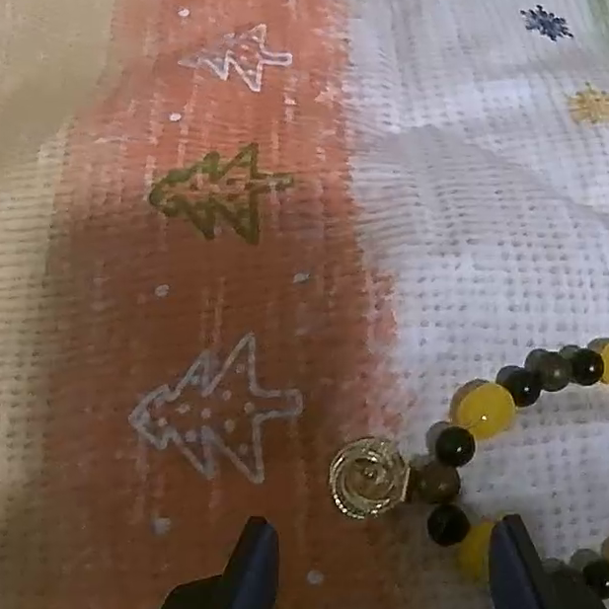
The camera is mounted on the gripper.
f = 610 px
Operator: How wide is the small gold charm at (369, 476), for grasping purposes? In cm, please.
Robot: 2 cm
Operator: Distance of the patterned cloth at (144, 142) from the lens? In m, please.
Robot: 0.18 m
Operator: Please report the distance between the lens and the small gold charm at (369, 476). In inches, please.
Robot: 6 in
